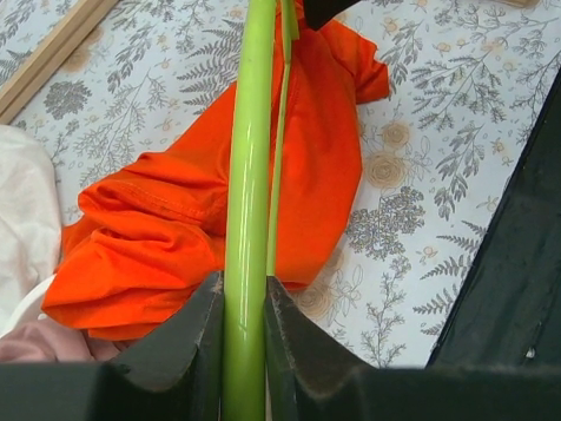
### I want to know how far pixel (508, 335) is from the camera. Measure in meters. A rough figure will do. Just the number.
0.40

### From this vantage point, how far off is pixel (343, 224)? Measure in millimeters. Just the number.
428

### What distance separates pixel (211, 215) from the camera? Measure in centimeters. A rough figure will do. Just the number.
38

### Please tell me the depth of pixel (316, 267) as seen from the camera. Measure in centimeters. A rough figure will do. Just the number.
40

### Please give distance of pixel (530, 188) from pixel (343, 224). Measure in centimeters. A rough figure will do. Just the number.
18

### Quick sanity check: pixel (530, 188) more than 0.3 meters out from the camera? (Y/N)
Y.

